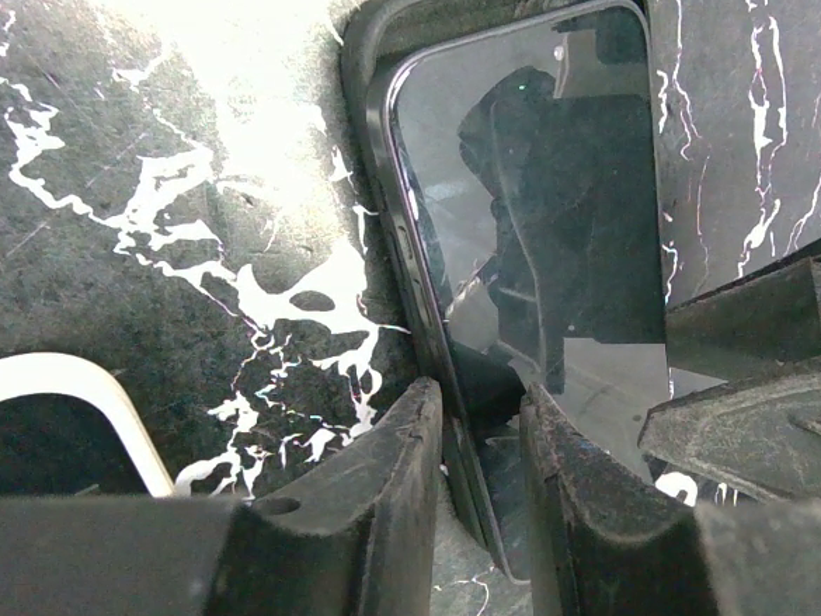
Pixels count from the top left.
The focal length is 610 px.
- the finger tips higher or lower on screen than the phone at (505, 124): lower
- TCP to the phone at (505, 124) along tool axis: 3.0 cm
